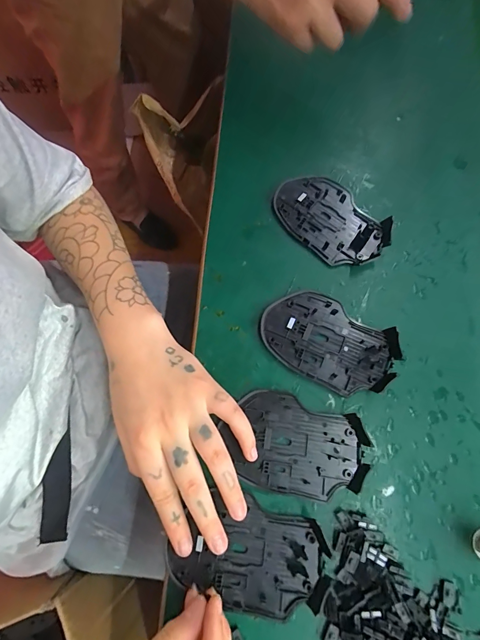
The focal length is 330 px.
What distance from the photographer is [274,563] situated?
0.238 meters

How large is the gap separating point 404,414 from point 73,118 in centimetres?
90.7

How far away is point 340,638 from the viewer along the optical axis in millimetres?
223

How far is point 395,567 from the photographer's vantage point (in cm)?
23.2

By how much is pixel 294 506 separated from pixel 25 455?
8.45 inches

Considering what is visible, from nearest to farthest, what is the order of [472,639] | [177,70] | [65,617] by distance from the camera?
[472,639]
[65,617]
[177,70]

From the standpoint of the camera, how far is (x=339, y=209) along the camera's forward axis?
0.324 m

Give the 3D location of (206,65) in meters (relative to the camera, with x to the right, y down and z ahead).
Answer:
(-0.067, -0.512, 0.654)

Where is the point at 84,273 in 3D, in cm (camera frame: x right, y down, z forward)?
(-14.5, -4.3, 30.3)

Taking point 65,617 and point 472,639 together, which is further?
point 65,617

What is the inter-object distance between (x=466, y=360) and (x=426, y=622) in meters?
0.193

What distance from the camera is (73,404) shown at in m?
0.309

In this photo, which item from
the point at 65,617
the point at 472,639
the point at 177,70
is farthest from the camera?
the point at 177,70

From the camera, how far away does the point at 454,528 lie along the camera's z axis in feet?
0.805

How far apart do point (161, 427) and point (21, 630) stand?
0.664m

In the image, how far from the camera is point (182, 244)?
1.128 m

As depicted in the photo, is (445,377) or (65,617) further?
(65,617)

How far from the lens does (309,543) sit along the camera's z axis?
241mm

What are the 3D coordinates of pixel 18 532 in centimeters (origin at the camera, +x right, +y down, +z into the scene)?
(-21.8, 21.0, 32.1)

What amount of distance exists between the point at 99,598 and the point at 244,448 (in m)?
0.318

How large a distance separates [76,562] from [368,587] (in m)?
0.343

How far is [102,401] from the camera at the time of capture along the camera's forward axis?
12.72 inches
